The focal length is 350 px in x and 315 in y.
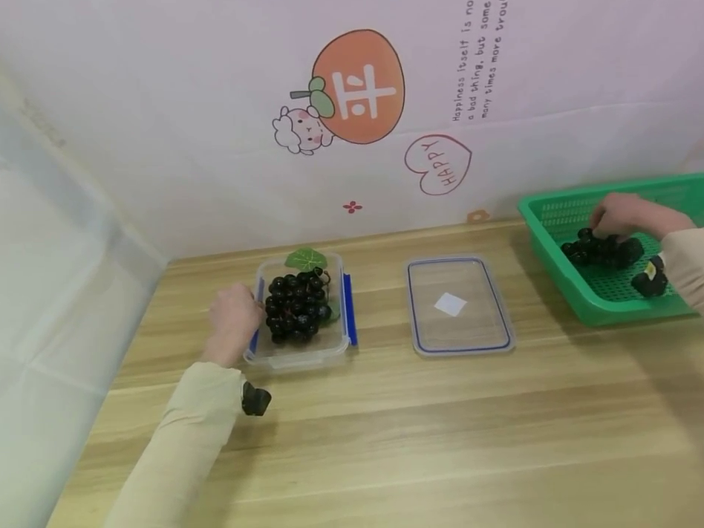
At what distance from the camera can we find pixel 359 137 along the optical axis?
532 millimetres

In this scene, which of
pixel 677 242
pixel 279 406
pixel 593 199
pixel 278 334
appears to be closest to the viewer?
pixel 677 242

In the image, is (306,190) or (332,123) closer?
(332,123)

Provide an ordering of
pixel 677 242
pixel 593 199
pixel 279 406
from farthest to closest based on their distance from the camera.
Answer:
pixel 593 199, pixel 279 406, pixel 677 242

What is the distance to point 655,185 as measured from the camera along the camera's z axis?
556mm

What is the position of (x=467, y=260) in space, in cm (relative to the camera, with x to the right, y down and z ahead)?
(20.8, -0.8, 62.7)

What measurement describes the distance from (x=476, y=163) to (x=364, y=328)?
36.0 cm

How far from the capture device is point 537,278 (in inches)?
23.38

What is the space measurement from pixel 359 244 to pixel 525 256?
311mm

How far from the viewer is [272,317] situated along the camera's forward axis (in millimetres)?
552

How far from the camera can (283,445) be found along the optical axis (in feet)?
1.481

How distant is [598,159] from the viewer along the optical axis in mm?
611

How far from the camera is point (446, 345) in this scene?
0.511 m

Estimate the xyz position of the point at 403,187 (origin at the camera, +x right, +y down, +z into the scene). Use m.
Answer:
(0.091, -0.150, 0.621)

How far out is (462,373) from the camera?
48.2 centimetres

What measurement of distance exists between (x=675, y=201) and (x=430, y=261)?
1.533 ft

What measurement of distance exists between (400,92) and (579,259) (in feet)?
1.269

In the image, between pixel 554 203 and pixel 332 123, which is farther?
pixel 554 203

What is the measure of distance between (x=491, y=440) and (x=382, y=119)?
49.4cm

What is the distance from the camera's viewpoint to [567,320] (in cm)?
52.6

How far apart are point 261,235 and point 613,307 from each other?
1.923 feet

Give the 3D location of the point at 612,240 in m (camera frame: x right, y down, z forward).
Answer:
(0.384, -0.039, 0.504)

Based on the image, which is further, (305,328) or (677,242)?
(305,328)
